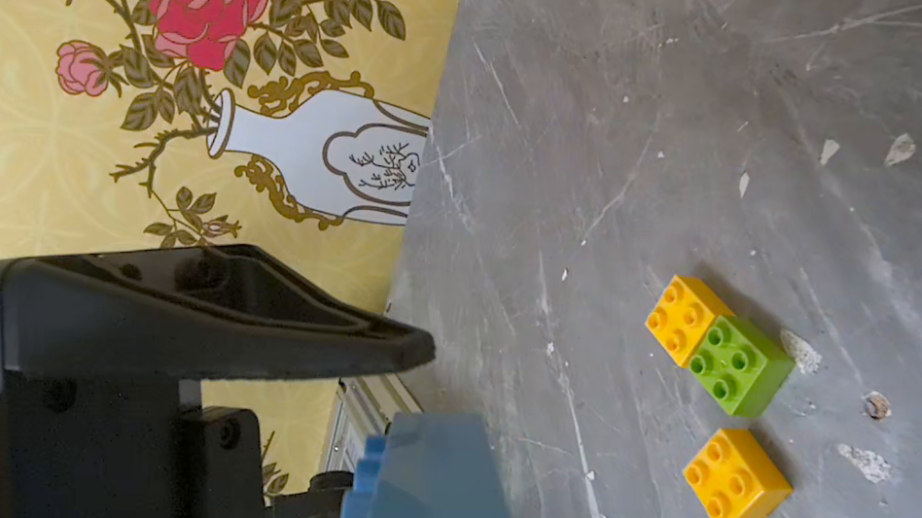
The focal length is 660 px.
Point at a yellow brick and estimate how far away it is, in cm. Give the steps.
Position in the image: (731, 475)
Edges: (703, 504), (768, 456)
Span in the image = √((768 − 703)² + (504 − 456)²) = 81 px
Physical span ≈ 3.5 cm
Depth = focal length × physical span ÷ span in the image = 660 × 3.5 ÷ 81 = 28.5 cm
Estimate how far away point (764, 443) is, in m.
0.300
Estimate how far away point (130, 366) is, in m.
0.122
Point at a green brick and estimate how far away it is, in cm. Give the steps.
Position in the image: (738, 362)
Edges: (713, 396), (764, 334)
Span in the image = √((764 − 713)² + (396 − 334)²) = 80 px
Physical span ≈ 3.5 cm
Depth = focal length × physical span ÷ span in the image = 660 × 3.5 ÷ 80 = 28.9 cm
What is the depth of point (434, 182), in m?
0.631
